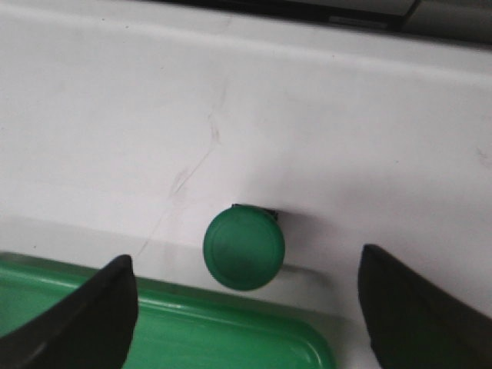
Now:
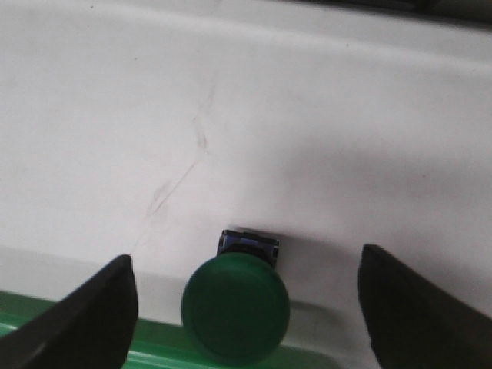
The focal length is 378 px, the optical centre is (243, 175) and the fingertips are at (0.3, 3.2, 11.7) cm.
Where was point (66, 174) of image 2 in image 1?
[102, 162]
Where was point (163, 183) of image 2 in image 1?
[182, 169]
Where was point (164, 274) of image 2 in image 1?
[183, 244]
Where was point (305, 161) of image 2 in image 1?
[300, 150]
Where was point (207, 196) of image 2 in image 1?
[219, 179]
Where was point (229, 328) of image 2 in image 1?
[239, 260]
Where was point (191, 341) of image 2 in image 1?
[211, 270]
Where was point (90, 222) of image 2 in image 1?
[122, 201]
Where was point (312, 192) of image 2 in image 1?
[306, 176]
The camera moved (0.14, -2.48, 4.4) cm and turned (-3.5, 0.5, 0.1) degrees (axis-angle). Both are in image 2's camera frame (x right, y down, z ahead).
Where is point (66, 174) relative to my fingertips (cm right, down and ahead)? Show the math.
Match in image 1: (102, 162)
Lens distortion: small
With the camera's turn undone = (102, 162) rotated by (3.5, -0.5, -0.1) degrees = (98, 139)
Shift in y = 139 - 174 = -35 px
Pixels from centre = 139 - 175 = -36 px
Depth = (focal length × move down - pixels from centre × move ahead) / shift = (378 × (-2.48) - (-36) × 4.4) / (-35) = (-937.44 - (-158.4)) / (-35) = -779.04 / (-35) = 22.3 cm
Right of the camera = (x - centre x) × depth / focal length = (66 - 243) × 22.3 / 378 = -10.4 cm
Down from the camera = (y - centre y) × depth / focal length = (174 - 175) × 22.3 / 378 = -0.1 cm
From the fingertips = (right, down, depth) - fingertips = (-10.4, -0.1, 22.3) - (0.3, 3.2, 11.7) = (-10.7, -3.3, 10.6) cm
If I closed now, would that point be between the fingertips? no
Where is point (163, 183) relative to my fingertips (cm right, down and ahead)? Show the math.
Match in image 1: (182, 169)
Lens distortion: small
With the camera's turn undone = (182, 169) rotated by (3.5, -0.5, -0.1) degrees = (178, 146)
Shift in y = 146 - 183 = -37 px
Pixels from centre = 146 - 175 = -29 px
Depth = (focal length × move down - pixels from centre × move ahead) / shift = (378 × (-2.48) - (-29) × 4.4) / (-37) = (-937.44 - (-127.6)) / (-37) = -809.84 / (-37) = 21.9 cm
Right of the camera = (x - centre x) × depth / focal length = (163 - 243) × 21.9 / 378 = -4.6 cm
Down from the camera = (y - centre y) × depth / focal length = (183 - 175) × 21.9 / 378 = 0.5 cm
From the fingertips = (right, down, depth) - fingertips = (-4.6, 0.5, 21.9) - (0.3, 3.2, 11.7) = (-4.9, -2.7, 10.2) cm
If I closed now, would that point be between the fingertips? no
